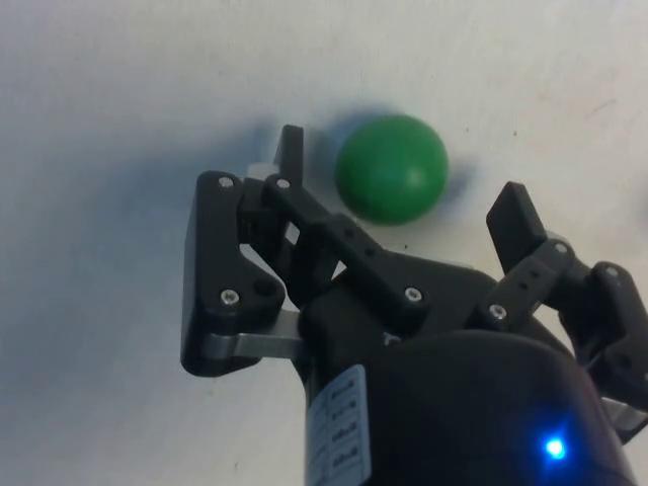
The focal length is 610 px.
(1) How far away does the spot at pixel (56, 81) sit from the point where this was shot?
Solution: roughly 9.1 in
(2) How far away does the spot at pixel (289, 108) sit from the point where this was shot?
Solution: roughly 9.7 in
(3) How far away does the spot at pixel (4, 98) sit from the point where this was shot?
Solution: roughly 9.2 in
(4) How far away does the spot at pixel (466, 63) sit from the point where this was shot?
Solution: roughly 9.6 in
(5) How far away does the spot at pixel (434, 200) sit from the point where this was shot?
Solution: roughly 9.4 in
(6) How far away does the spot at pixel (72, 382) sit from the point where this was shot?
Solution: roughly 13.1 in
